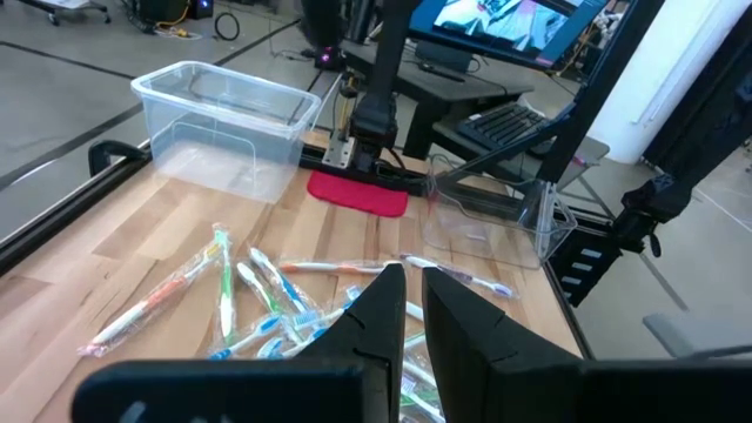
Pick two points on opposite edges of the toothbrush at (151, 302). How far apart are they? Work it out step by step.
Physical span ~ 18.4 cm
Endpoints: (87, 354), (219, 248)
Span in the image = sqrt((219 - 87)**2 + (354 - 248)**2) = 169 px
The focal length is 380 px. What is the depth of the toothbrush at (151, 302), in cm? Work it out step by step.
Distance from the camera = focal length * physical span / span in the image = 380 * 18.4 / 169 = 41.4 cm
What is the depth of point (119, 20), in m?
3.83
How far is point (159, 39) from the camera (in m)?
3.70
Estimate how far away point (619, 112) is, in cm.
368.3
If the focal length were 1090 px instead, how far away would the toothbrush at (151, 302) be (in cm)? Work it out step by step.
Distance from the camera = focal length * physical span / span in the image = 1090 * 18.4 / 169 = 118.7 cm
